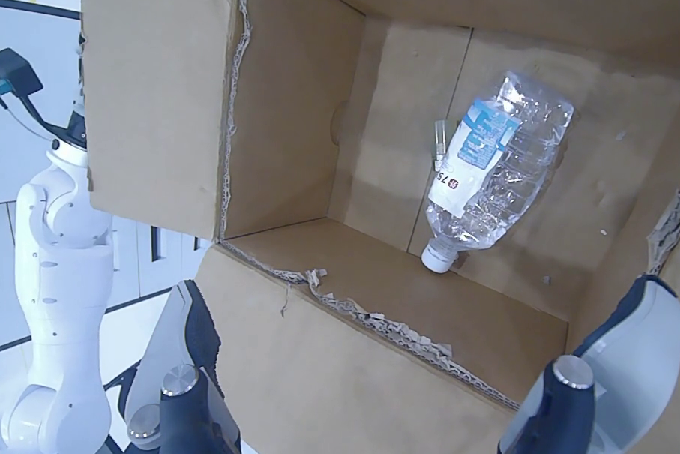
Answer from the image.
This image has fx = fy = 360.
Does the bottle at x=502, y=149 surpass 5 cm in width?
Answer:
Yes
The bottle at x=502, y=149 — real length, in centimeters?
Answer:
18.7 cm
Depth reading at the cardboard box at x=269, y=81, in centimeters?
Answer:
29.9 cm
